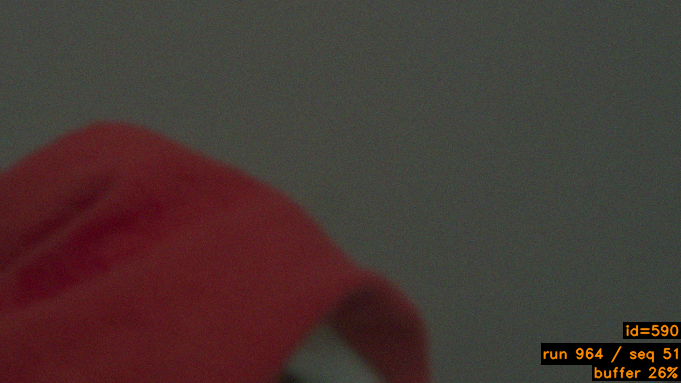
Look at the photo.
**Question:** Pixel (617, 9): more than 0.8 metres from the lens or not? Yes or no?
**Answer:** No.

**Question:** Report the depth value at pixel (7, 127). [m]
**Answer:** Approximately 0.551 metres.

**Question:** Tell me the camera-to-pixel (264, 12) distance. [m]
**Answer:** Approximately 0.533 metres.

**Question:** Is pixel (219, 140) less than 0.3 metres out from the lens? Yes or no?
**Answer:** No.

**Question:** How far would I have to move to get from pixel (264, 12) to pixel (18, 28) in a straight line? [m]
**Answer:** Approximately 0.231 metres.

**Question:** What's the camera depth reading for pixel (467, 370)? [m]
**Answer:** Approximately 0.601 metres.

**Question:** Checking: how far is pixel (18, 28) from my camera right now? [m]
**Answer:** Approximately 0.528 metres.

